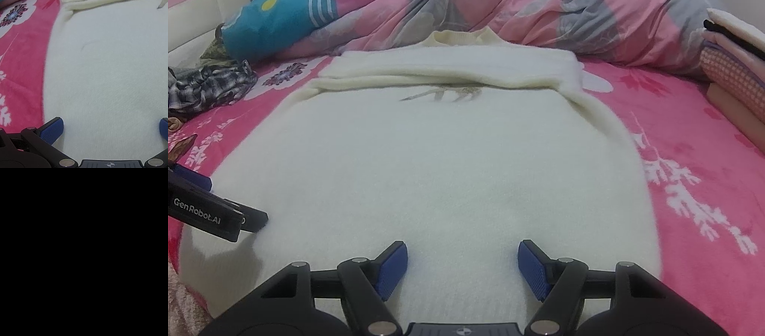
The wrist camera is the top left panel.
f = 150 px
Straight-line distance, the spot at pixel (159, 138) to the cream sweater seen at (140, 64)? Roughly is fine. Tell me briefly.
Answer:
About 9 cm, straight-line.
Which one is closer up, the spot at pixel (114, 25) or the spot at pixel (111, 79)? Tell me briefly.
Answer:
Should be the spot at pixel (111, 79).
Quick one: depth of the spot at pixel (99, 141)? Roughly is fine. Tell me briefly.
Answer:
It's roughly 14 cm from the lens.
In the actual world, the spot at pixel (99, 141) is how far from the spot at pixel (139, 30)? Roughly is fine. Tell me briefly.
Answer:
The distance is about 17 cm.
